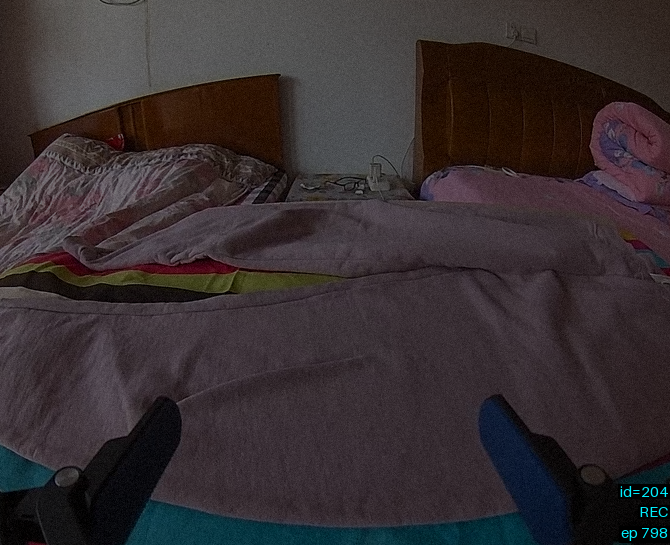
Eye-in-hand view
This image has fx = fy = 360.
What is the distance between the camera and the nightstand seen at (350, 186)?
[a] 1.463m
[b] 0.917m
a
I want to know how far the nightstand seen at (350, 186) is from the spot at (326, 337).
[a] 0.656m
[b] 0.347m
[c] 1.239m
c
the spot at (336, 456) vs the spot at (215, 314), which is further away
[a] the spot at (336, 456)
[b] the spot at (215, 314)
b
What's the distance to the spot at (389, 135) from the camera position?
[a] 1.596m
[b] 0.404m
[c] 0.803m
a
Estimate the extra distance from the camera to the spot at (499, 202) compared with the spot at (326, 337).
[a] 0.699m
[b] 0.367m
a
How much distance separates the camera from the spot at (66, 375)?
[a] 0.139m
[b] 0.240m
b
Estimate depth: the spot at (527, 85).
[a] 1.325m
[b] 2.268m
a
